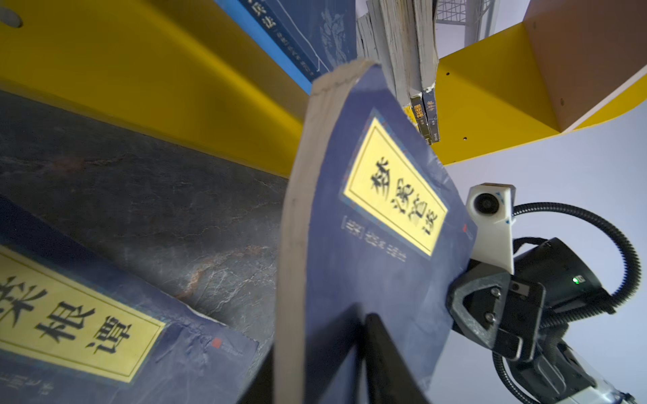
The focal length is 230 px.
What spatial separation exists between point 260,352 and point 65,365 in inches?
6.44

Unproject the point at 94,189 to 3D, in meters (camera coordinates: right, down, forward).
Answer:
(-0.157, -0.006, 0.153)

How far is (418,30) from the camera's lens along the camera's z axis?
0.261 m

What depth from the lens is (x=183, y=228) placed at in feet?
0.657

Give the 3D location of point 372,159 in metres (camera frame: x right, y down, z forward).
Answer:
(0.017, -0.014, 0.084)

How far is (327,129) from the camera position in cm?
6.8

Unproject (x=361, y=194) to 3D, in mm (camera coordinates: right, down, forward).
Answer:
(12, -2, 82)

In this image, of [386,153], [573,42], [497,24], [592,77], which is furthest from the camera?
[497,24]

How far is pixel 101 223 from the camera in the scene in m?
0.152

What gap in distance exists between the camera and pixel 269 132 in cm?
32.3

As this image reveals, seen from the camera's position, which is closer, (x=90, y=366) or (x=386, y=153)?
(x=386, y=153)

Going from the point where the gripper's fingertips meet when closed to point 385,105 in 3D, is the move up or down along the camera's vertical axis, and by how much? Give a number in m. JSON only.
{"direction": "up", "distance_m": 0.083}

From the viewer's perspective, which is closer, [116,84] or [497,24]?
[116,84]

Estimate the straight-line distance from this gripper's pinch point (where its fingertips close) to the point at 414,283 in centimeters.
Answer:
5.8

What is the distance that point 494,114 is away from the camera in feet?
1.317

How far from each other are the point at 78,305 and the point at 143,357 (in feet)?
0.148

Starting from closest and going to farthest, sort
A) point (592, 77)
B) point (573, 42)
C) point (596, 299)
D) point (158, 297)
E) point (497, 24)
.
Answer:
point (158, 297), point (596, 299), point (592, 77), point (573, 42), point (497, 24)

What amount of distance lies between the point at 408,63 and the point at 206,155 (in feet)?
0.825

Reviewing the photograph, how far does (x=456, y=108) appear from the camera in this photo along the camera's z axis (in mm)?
430

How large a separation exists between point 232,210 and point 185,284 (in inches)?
3.29

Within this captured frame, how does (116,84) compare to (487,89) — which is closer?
(116,84)

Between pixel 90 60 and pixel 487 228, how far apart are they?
1.119 ft

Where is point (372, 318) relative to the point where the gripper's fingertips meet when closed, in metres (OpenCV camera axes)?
(0.018, -0.008, -0.007)

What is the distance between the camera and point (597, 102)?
27.8 centimetres

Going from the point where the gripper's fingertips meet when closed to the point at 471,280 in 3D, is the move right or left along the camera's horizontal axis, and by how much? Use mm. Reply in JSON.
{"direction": "right", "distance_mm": 113}

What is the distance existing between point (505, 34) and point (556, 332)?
0.466 metres

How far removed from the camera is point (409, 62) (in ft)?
0.893
